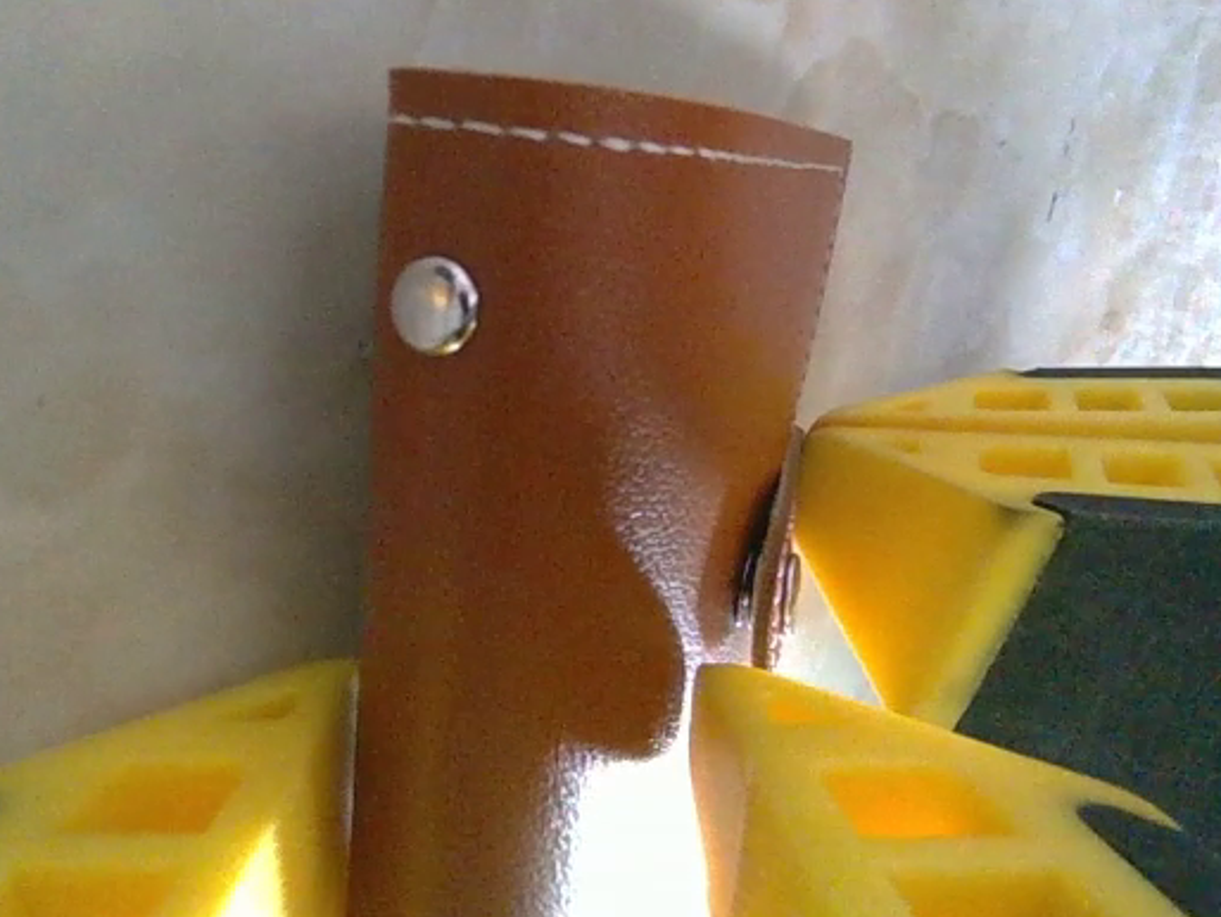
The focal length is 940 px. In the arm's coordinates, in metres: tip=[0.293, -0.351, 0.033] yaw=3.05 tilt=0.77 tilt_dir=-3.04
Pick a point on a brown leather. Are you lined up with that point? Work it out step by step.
Brown leather: pixel (561, 502)
Going straight down, the gripper lands at: (531, 707)
Offset right in the picture ≈ -0.009 m (measured parallel to the ground, though from here the point appears right of the landing spot)
Offset up in the picture ≈ 0.031 m
Picture right, in the arm's axes = (cos(yaw), sin(yaw)) = (cos(3.05), sin(3.05)) = (-0.996, 0.091)
Picture up, in the arm's axes = (-sin(yaw), cos(yaw)) = (-0.091, -0.996)
Move = offset right · picture right + offset up · picture up = -0.009 · (-0.996, 0.091) + 0.031 · (-0.091, -0.996) = (0.006, -0.032) m
Goal = tip + move = (0.293, -0.351) + (0.006, -0.032) = (0.299, -0.383) m
Length of the move = √(0.006² + (-0.032)²) = 0.033 m
Lined up (within 0.02 m)? 0.033 ≥ 0.02, so no
